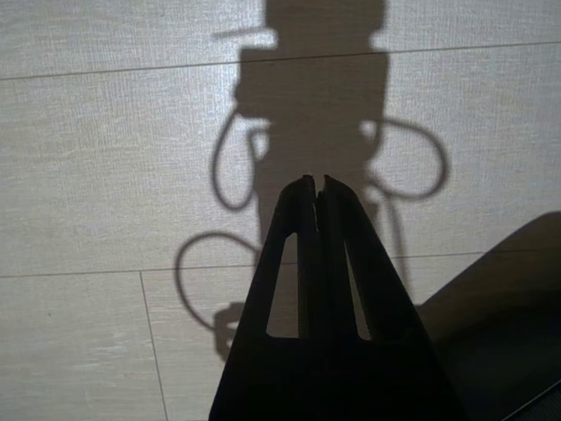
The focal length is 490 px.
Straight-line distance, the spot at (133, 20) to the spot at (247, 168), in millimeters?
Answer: About 163 mm.
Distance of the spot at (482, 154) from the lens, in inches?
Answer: Roughly 18.0 in from the viewpoint.
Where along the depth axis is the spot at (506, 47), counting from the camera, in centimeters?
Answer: Maybe 42.4 cm.
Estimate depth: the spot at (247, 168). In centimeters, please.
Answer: The camera is 46.1 cm from the spot at (247, 168).
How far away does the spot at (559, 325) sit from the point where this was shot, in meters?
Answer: Close to 0.463 m.
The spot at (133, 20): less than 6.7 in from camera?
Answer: No.
